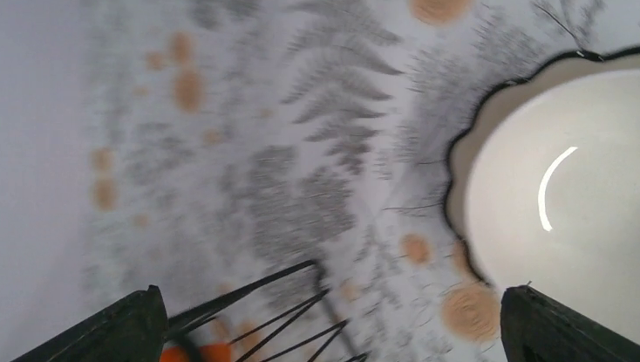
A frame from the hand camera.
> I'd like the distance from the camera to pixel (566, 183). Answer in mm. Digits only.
217
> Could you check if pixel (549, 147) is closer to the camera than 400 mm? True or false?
true
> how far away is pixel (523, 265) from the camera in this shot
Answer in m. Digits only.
0.193
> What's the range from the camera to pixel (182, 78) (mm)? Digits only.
357
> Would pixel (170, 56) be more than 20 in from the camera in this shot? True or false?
false
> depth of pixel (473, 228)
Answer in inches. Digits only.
7.0
